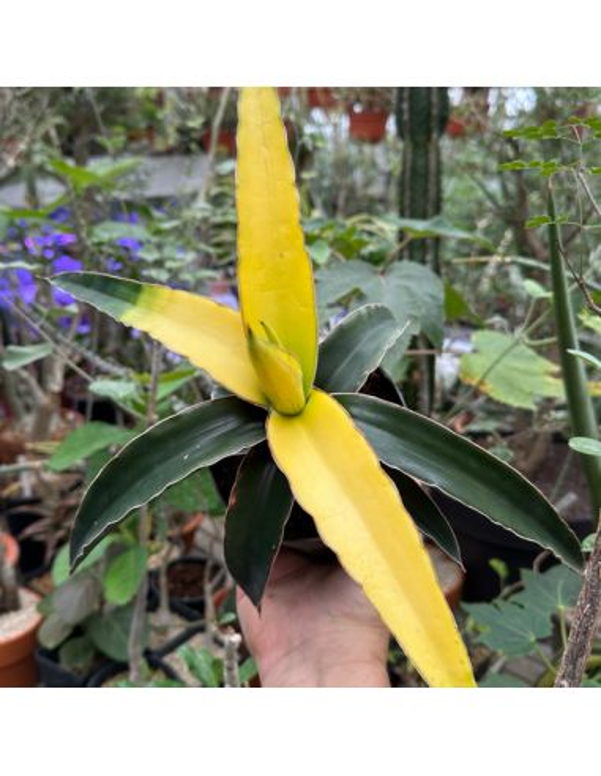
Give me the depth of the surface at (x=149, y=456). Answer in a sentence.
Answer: I'd say 615 millimetres.
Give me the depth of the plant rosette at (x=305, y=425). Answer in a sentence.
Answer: I'd say 612 millimetres.
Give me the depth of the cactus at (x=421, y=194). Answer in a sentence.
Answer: I'd say 1197 millimetres.
